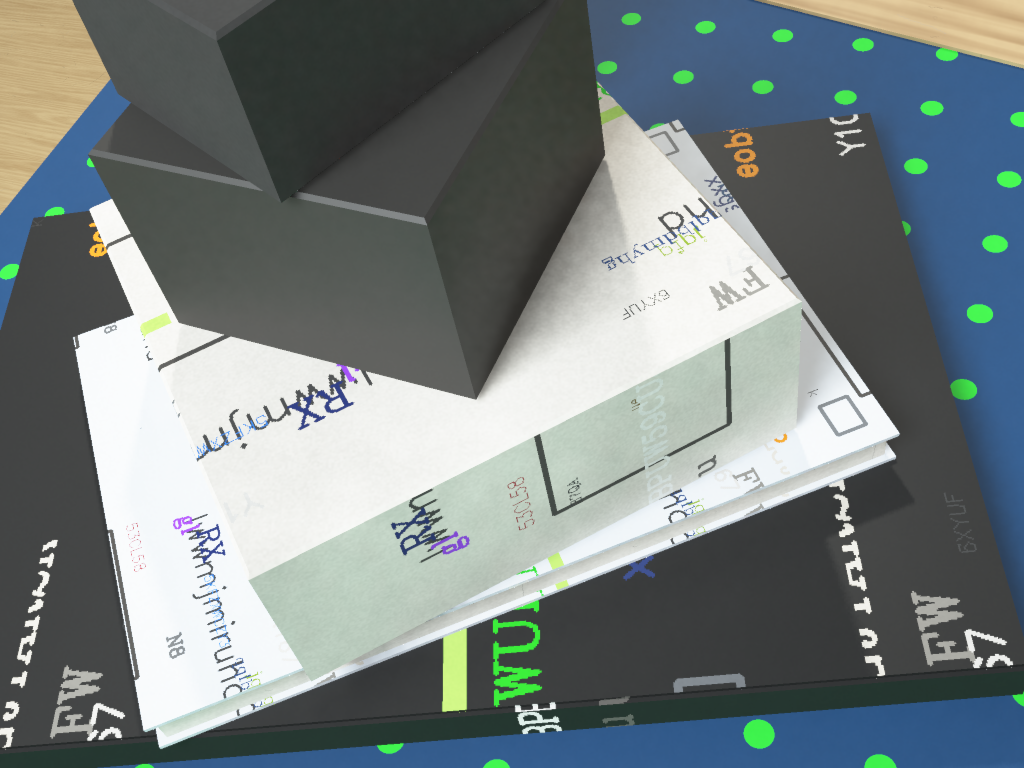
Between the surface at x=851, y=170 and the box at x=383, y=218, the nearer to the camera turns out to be the box at x=383, y=218.
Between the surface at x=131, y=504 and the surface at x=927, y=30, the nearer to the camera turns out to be the surface at x=131, y=504.
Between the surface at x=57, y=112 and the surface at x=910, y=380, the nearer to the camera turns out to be the surface at x=910, y=380.
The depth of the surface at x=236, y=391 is 26 centimeters.
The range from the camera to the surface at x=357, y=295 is 24 centimeters.
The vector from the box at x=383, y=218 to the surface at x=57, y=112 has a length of 176 centimeters.
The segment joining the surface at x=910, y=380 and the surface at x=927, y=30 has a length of 15 centimeters.
